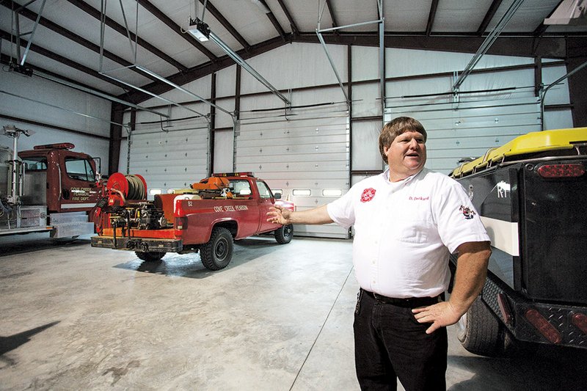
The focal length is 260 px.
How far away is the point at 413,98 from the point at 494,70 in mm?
2377

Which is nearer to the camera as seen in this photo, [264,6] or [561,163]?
[561,163]

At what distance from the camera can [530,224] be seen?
134 cm

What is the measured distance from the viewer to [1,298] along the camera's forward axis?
3.46m

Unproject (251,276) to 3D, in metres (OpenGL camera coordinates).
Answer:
(-0.73, -1.41, -4.54)

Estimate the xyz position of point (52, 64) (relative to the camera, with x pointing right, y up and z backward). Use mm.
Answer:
(-8923, 4862, -9695)

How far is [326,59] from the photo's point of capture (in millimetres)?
9703

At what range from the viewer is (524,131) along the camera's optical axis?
773 centimetres

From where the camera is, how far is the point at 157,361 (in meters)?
2.17

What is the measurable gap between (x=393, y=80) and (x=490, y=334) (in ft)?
28.6

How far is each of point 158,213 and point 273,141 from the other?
6.15 m

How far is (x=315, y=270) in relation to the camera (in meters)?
5.07

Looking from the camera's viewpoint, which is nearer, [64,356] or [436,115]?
[64,356]

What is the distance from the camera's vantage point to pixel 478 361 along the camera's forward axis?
218cm

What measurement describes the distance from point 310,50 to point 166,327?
33.1 ft

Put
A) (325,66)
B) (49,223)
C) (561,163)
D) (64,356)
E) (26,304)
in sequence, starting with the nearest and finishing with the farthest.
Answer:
(561,163), (64,356), (26,304), (49,223), (325,66)

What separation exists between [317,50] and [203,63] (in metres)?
5.04

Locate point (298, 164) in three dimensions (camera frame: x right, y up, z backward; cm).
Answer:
(18, 115, -973)

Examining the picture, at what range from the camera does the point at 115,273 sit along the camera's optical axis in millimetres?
4711

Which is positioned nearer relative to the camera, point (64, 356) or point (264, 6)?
point (64, 356)

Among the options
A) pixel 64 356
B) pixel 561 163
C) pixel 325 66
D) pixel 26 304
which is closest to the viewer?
pixel 561 163

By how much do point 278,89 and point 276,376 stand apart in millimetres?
10031

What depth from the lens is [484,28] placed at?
25.4 feet
